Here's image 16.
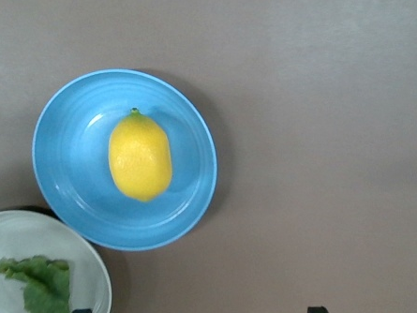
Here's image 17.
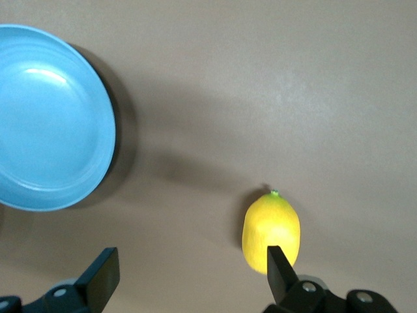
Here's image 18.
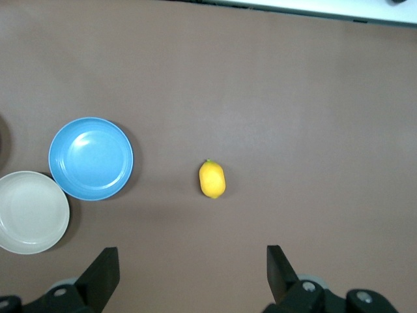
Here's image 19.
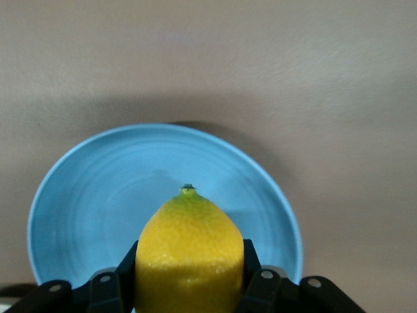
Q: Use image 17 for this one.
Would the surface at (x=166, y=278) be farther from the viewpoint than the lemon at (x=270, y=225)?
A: yep
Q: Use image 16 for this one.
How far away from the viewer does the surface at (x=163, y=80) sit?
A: around 39 cm
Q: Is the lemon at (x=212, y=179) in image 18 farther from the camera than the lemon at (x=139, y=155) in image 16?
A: yep
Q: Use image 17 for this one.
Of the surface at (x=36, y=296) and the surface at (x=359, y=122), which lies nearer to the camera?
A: the surface at (x=359, y=122)
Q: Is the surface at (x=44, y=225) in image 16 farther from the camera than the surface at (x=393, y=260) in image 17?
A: yep
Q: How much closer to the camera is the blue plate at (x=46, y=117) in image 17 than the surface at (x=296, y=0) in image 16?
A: 8 cm
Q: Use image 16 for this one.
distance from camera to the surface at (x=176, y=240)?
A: around 43 cm
